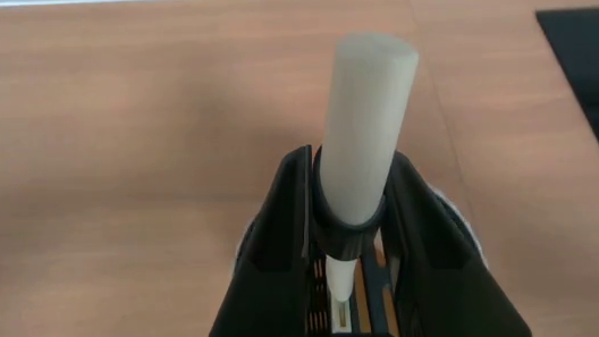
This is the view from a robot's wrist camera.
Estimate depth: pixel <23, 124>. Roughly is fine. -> Approx. 486mm.
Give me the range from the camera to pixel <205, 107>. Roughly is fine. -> Approx. 483mm.
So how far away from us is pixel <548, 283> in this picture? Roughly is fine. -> Approx. 366mm.
